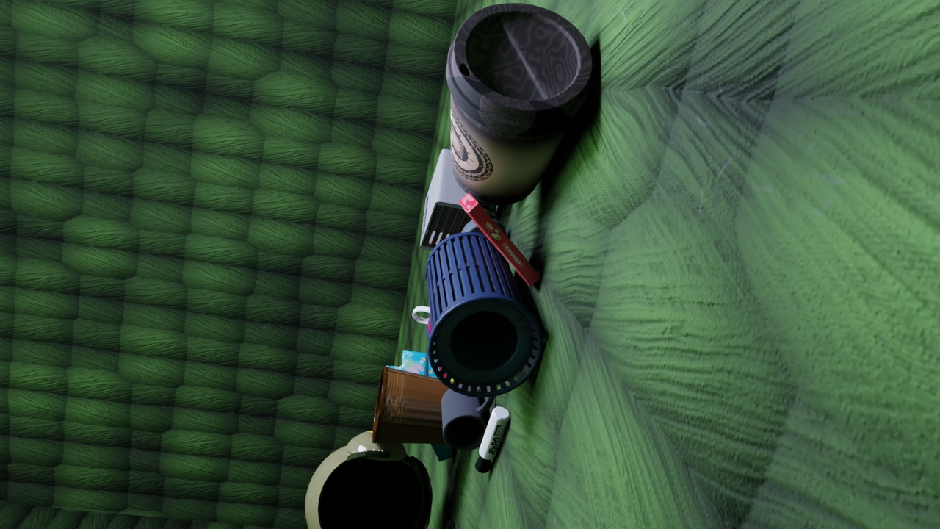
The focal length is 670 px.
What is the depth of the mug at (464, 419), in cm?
106.0
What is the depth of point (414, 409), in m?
1.108
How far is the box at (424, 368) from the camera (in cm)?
136.1
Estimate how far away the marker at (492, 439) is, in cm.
96.3
